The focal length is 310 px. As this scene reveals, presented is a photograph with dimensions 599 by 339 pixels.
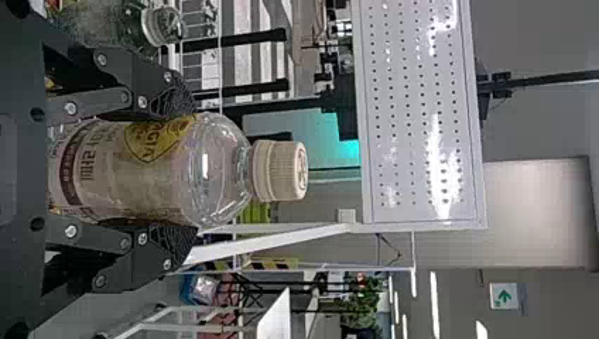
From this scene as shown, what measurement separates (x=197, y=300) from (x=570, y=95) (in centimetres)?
288.5

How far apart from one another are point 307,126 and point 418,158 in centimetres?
179.6

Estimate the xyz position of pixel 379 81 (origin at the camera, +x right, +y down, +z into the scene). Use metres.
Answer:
(0.126, -0.146, 0.512)

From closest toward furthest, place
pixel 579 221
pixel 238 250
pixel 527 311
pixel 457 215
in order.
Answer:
pixel 238 250
pixel 457 215
pixel 579 221
pixel 527 311

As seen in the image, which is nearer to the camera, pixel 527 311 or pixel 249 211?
pixel 249 211

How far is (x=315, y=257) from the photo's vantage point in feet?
6.940

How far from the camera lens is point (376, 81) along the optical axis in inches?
20.20

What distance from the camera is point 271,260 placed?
2103mm

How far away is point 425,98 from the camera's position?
0.500 metres

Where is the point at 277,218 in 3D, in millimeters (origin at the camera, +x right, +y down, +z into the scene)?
(-184, 347, 2133)

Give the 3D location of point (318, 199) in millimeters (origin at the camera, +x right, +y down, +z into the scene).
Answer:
(101, 222, 2159)

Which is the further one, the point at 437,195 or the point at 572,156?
the point at 572,156

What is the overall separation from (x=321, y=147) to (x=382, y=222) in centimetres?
173.8

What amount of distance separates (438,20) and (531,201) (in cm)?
191.0

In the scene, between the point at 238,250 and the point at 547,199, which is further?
the point at 547,199

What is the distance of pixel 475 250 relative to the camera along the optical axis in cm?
195.3

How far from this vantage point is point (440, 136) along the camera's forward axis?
494mm

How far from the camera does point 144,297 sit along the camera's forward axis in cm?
181.2

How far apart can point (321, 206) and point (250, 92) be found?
35.69 inches

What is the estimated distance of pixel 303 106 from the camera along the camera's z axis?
147.2cm

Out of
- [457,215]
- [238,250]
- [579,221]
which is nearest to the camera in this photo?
[238,250]

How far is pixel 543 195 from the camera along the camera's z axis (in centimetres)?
190.4

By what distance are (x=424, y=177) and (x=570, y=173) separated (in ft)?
6.619
